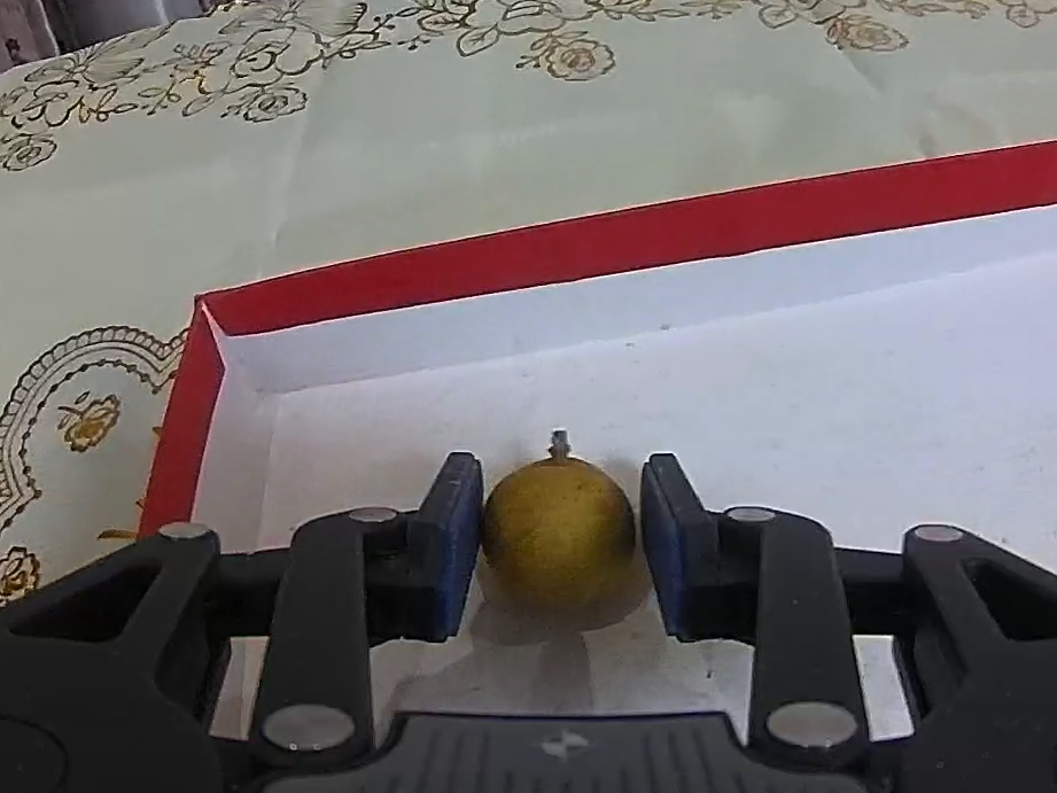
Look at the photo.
### Could you tell me the width of the small round fruit?
A: 1.3 centimeters
B: 6.2 centimeters
C: 0.6 centimeters
D: 2.8 centimeters
D

### Let me know the depth of the small round fruit.
A: 13.9 centimeters
B: 35.1 centimeters
C: 8.8 centimeters
D: 22.1 centimeters
A

